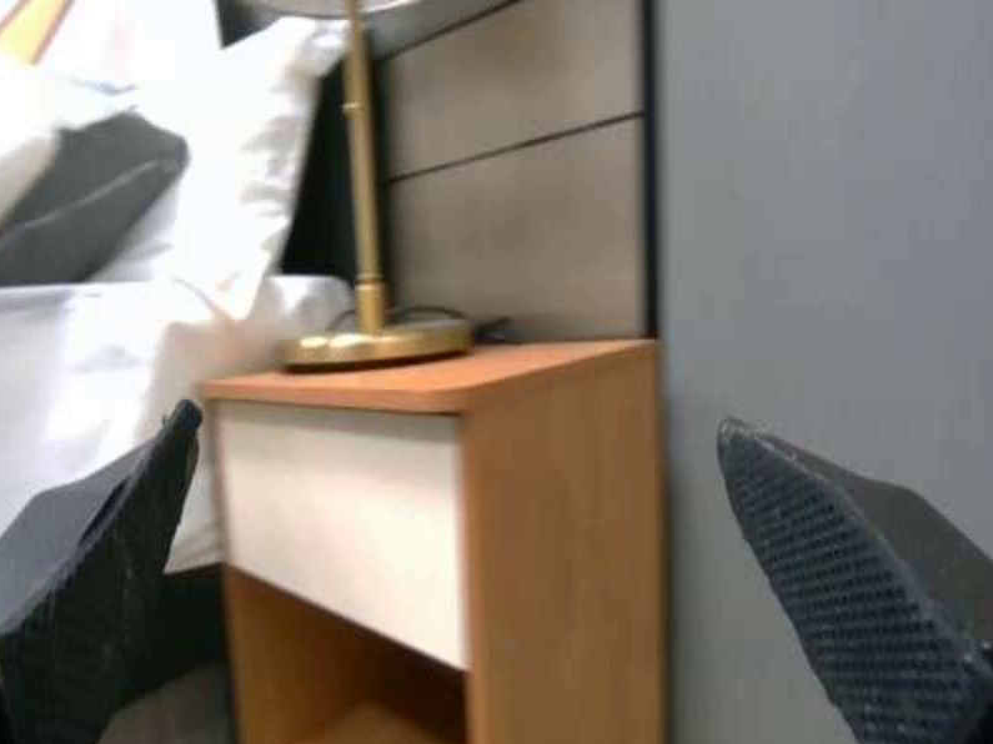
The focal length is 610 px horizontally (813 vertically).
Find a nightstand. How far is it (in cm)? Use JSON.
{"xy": [466, 551], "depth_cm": 44.8}
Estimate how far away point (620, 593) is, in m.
0.614
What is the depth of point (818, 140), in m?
0.569
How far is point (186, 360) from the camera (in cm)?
64.4
